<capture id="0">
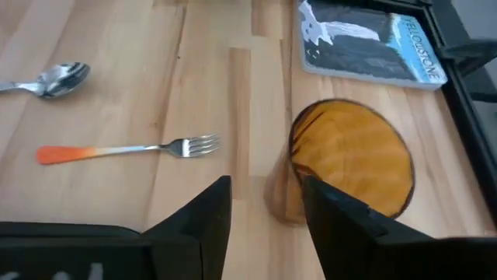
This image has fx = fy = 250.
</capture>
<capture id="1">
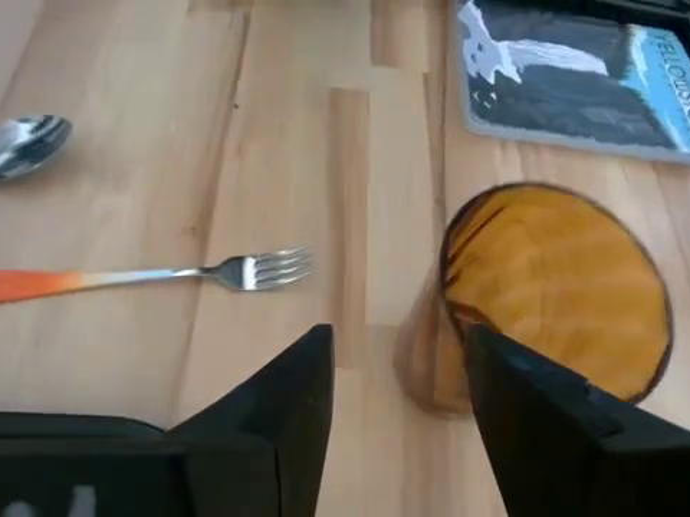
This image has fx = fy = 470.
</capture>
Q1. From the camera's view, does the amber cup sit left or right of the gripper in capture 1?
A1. right

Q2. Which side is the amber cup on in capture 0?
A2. right

